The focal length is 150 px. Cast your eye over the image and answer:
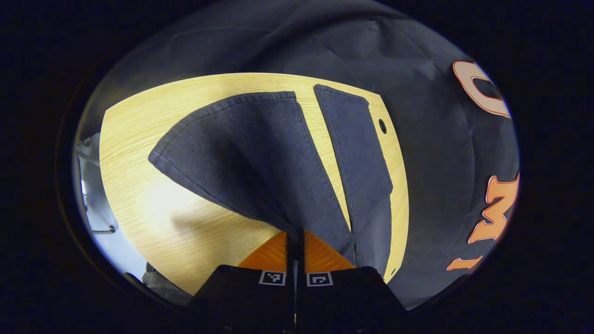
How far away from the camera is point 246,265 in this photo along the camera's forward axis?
7.5 centimetres

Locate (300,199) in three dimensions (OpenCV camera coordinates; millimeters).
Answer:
(6, 43, 193)

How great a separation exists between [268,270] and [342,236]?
208 mm

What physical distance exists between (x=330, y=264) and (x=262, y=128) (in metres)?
0.17

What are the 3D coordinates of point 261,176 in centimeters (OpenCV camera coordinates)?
(-4.0, 0.7, 16.3)

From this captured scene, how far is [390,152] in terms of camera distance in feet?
1.49

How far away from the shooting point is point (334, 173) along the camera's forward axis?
0.25 metres

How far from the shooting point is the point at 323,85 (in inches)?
10.06

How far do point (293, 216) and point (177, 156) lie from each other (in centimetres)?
15.7

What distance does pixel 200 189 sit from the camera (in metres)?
0.12

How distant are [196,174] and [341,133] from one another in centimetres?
25.7

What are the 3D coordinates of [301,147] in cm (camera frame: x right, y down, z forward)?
(0.7, -3.7, 20.7)

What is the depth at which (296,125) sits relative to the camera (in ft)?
0.67

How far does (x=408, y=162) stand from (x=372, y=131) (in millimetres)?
345

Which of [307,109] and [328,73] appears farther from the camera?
[328,73]

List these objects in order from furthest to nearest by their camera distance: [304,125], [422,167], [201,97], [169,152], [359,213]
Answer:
1. [422,167]
2. [359,213]
3. [304,125]
4. [201,97]
5. [169,152]

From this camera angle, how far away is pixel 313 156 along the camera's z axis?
0.22 metres

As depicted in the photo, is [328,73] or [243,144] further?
[328,73]

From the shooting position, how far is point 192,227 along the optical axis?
4.62 inches

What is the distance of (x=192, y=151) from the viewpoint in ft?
0.39

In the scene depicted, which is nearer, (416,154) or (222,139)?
(222,139)

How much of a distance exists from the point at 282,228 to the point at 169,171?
144 mm

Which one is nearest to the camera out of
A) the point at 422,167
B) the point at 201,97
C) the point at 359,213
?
the point at 201,97
